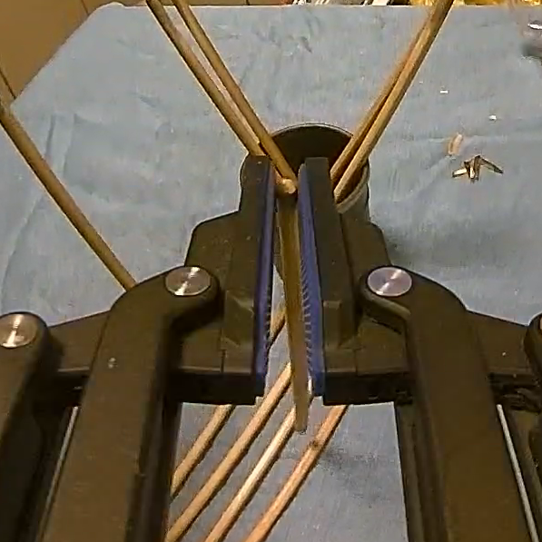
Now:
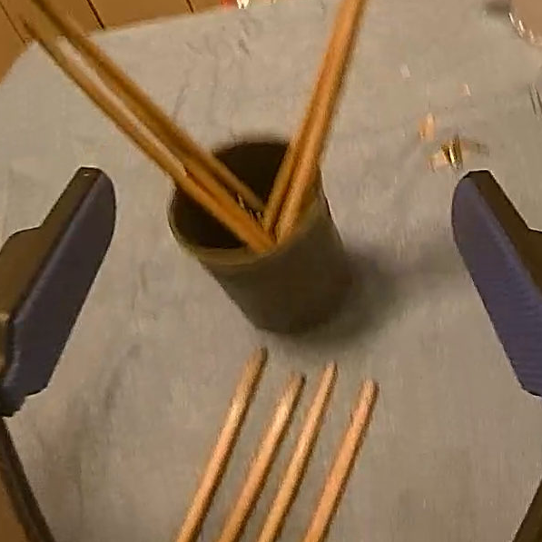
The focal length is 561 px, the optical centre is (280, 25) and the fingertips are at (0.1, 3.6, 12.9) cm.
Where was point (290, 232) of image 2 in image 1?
[331, 208]
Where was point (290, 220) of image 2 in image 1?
[334, 198]
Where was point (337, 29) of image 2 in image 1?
[409, 52]
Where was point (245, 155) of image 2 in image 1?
[299, 138]
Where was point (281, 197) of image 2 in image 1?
[333, 180]
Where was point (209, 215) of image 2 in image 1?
[273, 183]
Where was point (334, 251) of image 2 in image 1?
[366, 229]
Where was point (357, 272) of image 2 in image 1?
[382, 249]
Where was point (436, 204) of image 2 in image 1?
[451, 206]
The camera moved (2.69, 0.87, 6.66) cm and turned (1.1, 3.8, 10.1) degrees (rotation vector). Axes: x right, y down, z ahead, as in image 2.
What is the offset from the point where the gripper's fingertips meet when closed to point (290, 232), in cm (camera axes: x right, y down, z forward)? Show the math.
Match in image 1: (331, 208)
Lens distortion: too large to triangulate
Depth ≈ 24.6 cm
Right of the camera ≈ 0.5 cm
Down from the camera ≈ 9.6 cm
From the fingertips = (right, down, depth) − fingertips = (0.5, 9.6, 24.6) − (0.1, 3.6, 12.9) = (0.4, 6.0, 11.7) cm
If I closed now, would that point be between the fingertips? no
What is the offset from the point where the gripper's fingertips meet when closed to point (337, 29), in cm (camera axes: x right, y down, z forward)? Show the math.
Match in image 1: (409, 52)
Lens distortion: small
With the camera's turn undone = (409, 52) rotated by (-1.1, -3.8, -10.1) degrees = (374, 43)
Parallax in x = 374 − 337 = 37 px
Pixels from centre = 374 − 280 = 94 px
Depth = (focal length × move right − pixels from centre × move ahead) / parallax = (561 × 2.69 − 94 × 6.66) / 37 = (1509.09 − 626.04) / 37 = 883.05 / 37 = 23.9 cm
Right of the camera = (x − centre x) × depth / focal length = (337 − 280) × 23.9 / 561 = 2.4 cm
Down from the camera = (y − centre y) × depth / focal length = (29 − 25) × 23.9 / 561 = 0.2 cm
From the fingertips = (right, down, depth) − fingertips = (2.4, 0.2, 23.9) − (0.1, 3.6, 12.9) = (2.3, -3.4, 11.0) cm
If I closed now, would that point be between the fingertips? no
